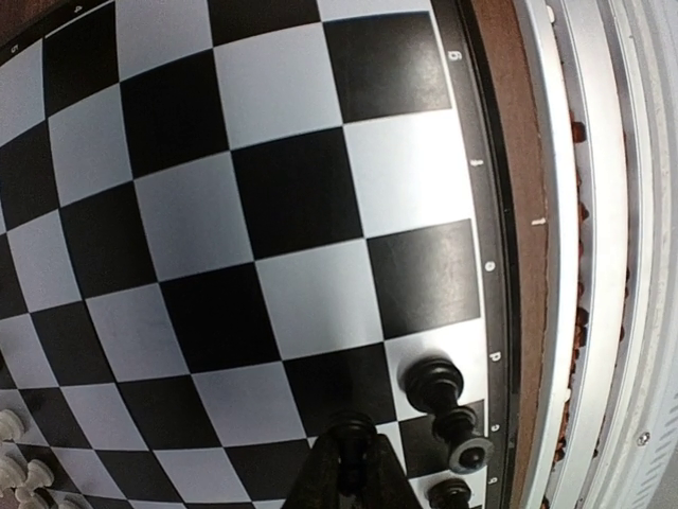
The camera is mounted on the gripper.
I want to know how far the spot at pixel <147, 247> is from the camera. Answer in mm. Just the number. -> 95
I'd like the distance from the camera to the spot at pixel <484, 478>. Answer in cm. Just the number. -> 12.3
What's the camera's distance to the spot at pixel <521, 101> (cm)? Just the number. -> 10.7
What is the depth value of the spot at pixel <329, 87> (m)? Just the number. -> 0.088
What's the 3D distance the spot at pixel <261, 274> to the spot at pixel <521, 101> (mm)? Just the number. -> 105
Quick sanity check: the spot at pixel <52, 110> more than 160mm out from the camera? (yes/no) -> no
